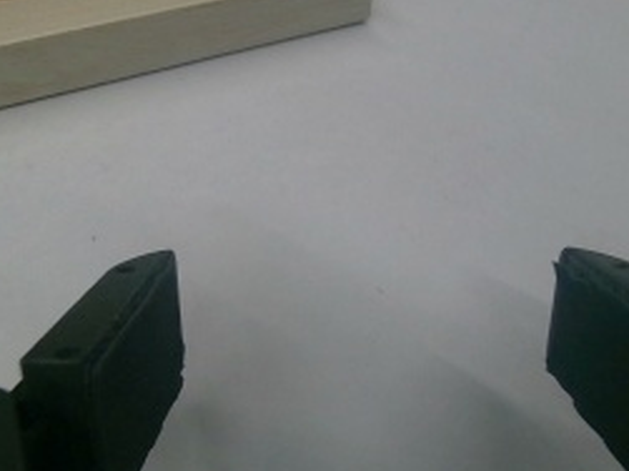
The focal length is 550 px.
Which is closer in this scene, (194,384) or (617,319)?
(617,319)

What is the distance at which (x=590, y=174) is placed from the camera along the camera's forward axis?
15.9cm

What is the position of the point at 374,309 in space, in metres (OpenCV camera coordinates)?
(0.014, 0.017, 0.127)

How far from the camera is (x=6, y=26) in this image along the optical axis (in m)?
0.149

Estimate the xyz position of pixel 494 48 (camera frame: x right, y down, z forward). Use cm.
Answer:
(6.3, -6.6, 19.1)

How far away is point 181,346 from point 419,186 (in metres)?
0.084

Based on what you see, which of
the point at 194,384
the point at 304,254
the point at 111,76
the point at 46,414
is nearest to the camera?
the point at 46,414

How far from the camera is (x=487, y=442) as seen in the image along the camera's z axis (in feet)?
0.363

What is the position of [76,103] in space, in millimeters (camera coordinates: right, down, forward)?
(-69, -38, 159)

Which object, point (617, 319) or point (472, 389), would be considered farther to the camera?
point (472, 389)

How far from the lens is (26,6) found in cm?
15.5

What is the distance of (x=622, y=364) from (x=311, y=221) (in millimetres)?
81

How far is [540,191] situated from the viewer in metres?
0.153

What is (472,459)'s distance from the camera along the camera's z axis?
108 mm

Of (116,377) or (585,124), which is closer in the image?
(116,377)

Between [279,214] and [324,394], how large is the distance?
0.159 ft

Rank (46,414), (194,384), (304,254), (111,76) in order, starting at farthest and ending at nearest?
1. (111,76)
2. (304,254)
3. (194,384)
4. (46,414)

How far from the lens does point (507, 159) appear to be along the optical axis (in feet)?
0.523

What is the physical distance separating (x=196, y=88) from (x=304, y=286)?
0.250 ft

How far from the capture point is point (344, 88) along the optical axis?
17.2 cm

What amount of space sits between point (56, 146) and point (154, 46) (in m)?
0.042

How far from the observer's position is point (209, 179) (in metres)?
0.146

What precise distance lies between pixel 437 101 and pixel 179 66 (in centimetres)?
8.2
